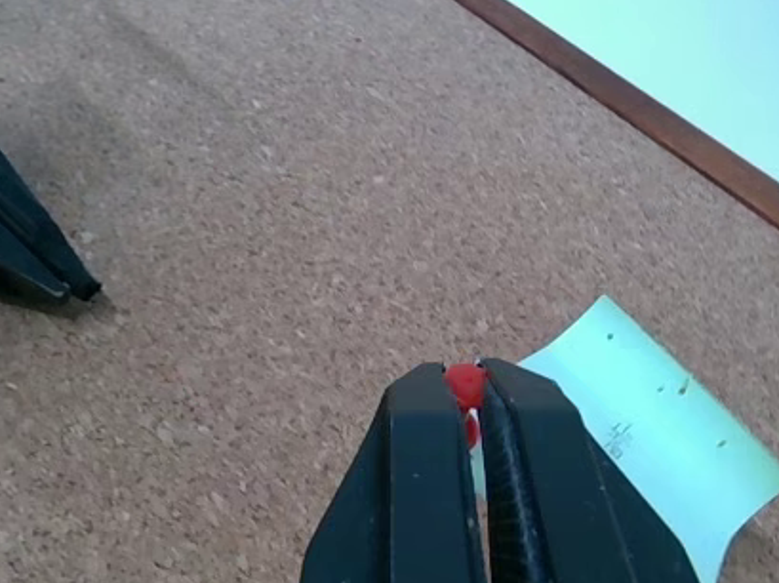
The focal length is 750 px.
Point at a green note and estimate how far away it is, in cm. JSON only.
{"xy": [707, 475], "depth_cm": 14.7}
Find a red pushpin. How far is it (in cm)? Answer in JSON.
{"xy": [465, 380], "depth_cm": 9.4}
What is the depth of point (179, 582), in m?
0.14
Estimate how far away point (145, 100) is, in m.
0.24
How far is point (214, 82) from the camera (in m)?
0.25
